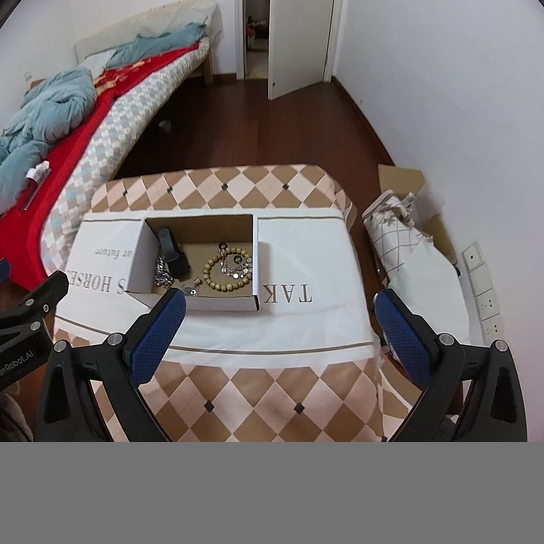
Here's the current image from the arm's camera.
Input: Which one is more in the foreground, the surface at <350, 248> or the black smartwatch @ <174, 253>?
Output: The black smartwatch @ <174, 253>
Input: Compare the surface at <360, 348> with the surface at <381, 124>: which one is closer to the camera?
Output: The surface at <360, 348>
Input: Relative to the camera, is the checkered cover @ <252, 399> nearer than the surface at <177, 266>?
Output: Yes
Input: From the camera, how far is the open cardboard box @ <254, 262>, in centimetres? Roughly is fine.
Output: 28 cm
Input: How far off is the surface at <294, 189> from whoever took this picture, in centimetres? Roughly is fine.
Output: 45 cm
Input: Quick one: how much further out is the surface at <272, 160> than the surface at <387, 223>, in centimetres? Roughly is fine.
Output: 49 cm
